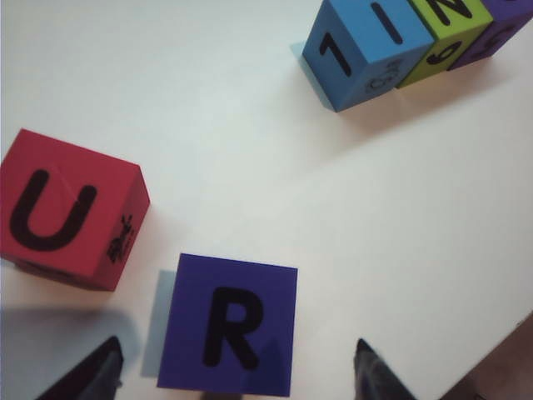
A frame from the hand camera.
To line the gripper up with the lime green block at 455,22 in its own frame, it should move 121 millimeters right and 62 millimeters up.
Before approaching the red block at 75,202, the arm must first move 72 millimeters left and 4 millimeters up.
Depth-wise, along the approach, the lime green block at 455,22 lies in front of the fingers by 196 millimeters.
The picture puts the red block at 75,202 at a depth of 154 millimeters.
